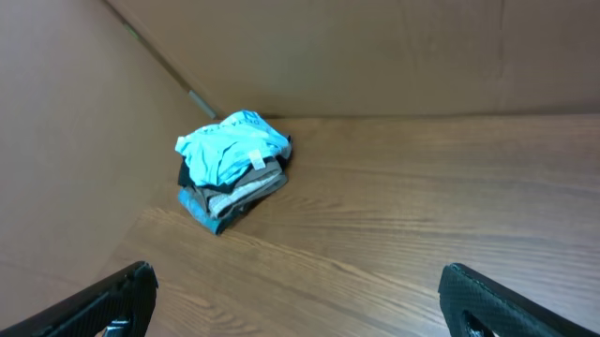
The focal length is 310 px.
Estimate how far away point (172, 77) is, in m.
1.012
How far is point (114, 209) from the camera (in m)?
0.913
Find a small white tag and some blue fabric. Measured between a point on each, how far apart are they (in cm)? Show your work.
Small white tag: pixel (255, 154), depth ≈ 71.7 cm
Blue fabric: pixel (216, 148), depth ≈ 72.2 cm
Offset in the image plane ≈ 9.6 cm
Depth offset = 72.2 − 71.7 = 0.5 cm
Straight-line distance = √(offset in the image plane² + depth offset²) = √(9.6² + 0.5²) = 9.6 cm
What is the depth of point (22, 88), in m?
0.705
